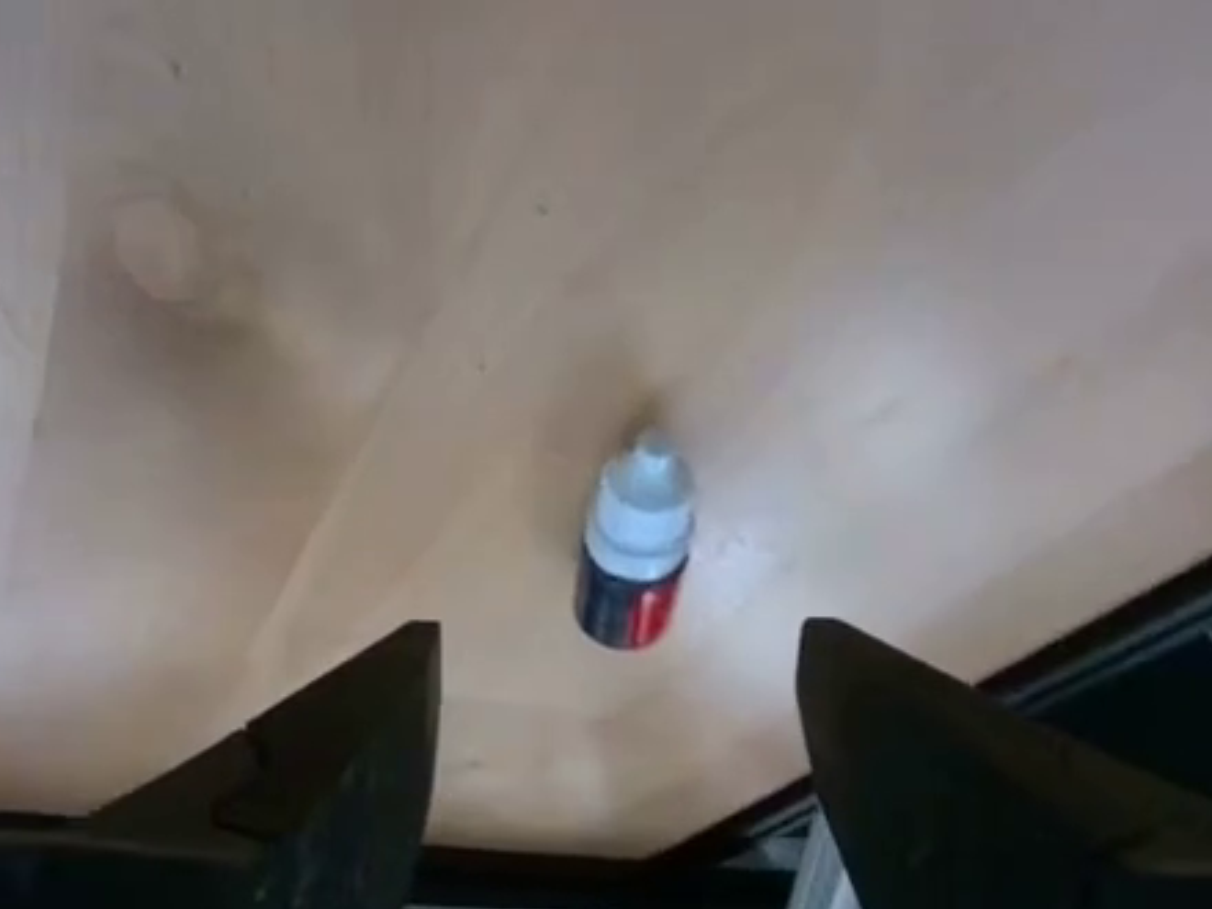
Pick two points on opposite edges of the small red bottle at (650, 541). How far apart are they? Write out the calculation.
True size ≈ 1.7 cm
Edge pixels: (586, 529), (686, 549)
Apparent size = √((686 − 586)² + (549 − 529)²) = 102 px
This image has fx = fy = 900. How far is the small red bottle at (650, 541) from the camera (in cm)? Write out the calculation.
Depth = focal length × true size / apparent size = 900 × 1.7 / 102 = 15.0 cm
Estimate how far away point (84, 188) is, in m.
0.105
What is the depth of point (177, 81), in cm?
9.7
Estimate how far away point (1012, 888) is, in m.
0.064
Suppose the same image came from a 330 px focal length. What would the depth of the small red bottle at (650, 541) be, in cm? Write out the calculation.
Depth = focal length × true size / apparent size = 330 × 1.7 / 102 = 5.5 cm
